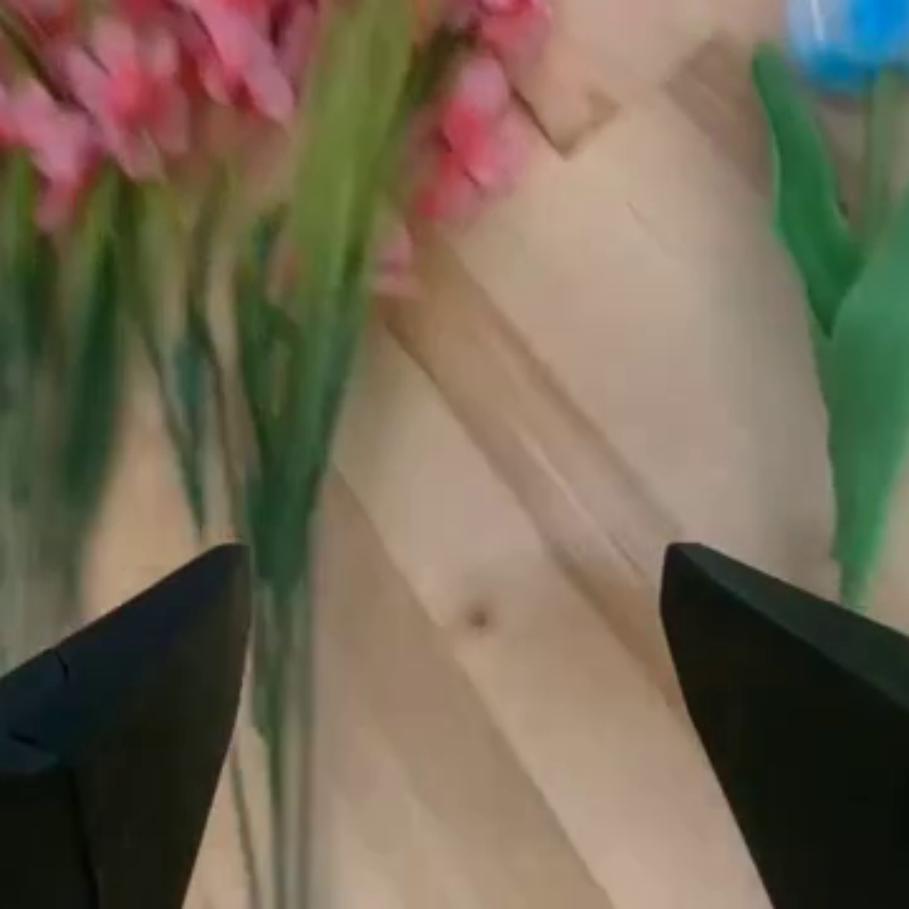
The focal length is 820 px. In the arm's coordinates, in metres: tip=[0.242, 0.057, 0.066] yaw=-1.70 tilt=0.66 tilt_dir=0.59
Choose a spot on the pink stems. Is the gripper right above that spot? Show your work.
Pink stems: pixel (279, 433)
Where the gripper would land: (610, 570)
Error right in the picture ≈ -0.079 m
Error up in the picture ≈ 0.033 m
Picture right, in the arm's axes = (cos(yaw), sin(yaw)) = (cos(-1.70), sin(-1.70)) = (-0.129, -0.992)
Picture up, in the arm's axes = (-sin(yaw), cos(yaw)) = (0.992, -0.129)
Move = error right × picture right + error up × picture up = -0.079 × (-0.129, -0.992) + 0.033 × (0.992, -0.129) = (0.043, 0.074) m
Goal = tip + move = (0.242, 0.057) + (0.043, 0.074) = (0.285, 0.131) m
Distance to move = √(0.043² + 0.074²) = 0.086 m
Lined up (within 0.02 m)? 0.086 ≥ 0.02, so no
